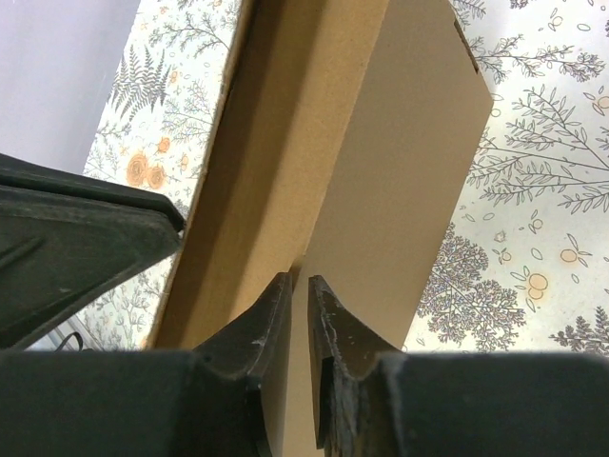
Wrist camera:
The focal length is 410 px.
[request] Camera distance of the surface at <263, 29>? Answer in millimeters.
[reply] 162 mm
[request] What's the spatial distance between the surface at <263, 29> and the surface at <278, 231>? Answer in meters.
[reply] 0.080 m
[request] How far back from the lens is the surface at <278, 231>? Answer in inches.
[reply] 6.2 in
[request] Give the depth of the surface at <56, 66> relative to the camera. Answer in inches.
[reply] 21.1 in
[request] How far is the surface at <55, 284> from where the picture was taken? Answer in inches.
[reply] 4.6 in
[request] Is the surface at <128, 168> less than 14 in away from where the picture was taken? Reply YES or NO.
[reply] NO
